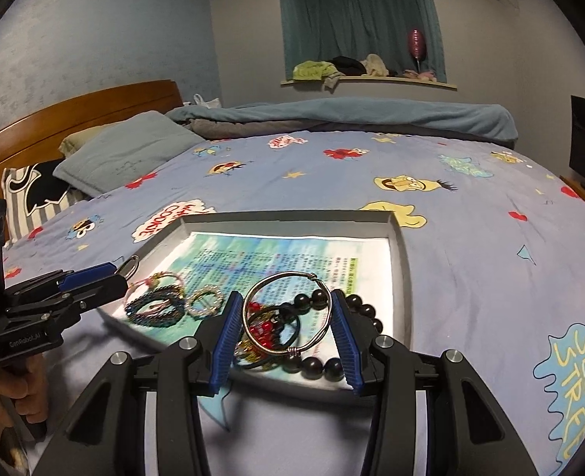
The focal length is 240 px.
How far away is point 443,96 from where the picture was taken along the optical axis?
154.2 centimetres

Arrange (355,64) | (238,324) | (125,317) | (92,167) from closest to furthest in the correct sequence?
(238,324)
(125,317)
(92,167)
(355,64)

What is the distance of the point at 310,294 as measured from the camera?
0.211m

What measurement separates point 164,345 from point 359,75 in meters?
2.362

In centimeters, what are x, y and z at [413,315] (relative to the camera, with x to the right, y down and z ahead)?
(7.5, 4.8, 13.0)

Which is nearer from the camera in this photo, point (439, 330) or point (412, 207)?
point (439, 330)

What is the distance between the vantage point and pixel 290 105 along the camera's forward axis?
3.330 feet

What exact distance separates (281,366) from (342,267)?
0.390 ft

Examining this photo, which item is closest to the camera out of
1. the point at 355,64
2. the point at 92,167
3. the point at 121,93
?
the point at 92,167

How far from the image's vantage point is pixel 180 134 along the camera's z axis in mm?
1056

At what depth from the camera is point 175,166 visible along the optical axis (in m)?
0.753

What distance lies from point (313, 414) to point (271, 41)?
2.532m

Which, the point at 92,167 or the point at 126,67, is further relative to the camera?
the point at 126,67

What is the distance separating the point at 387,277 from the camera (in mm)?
209

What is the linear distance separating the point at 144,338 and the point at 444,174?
1.846ft

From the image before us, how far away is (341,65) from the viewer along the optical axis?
1.761 m

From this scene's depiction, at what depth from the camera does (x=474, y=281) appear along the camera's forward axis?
7.06 inches

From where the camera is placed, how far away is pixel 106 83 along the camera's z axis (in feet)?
3.019

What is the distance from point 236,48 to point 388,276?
8.460 ft

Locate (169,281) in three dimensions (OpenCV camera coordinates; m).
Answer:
(-0.144, 0.051, 0.252)

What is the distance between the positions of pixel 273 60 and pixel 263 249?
2.284 m

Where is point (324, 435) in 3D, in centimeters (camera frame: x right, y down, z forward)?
(2.0, 11.4, 10.3)
